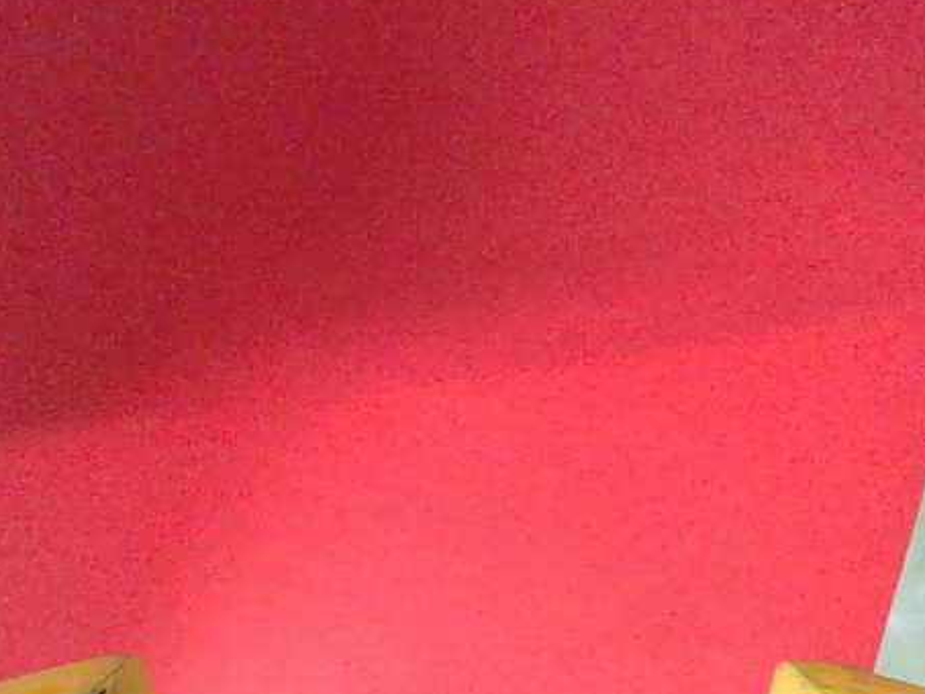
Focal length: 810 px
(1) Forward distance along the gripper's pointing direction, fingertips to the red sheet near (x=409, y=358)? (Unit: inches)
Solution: 1.9
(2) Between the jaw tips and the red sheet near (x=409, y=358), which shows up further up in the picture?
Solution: the red sheet near (x=409, y=358)
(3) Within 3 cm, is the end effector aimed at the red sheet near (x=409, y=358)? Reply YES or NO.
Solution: YES
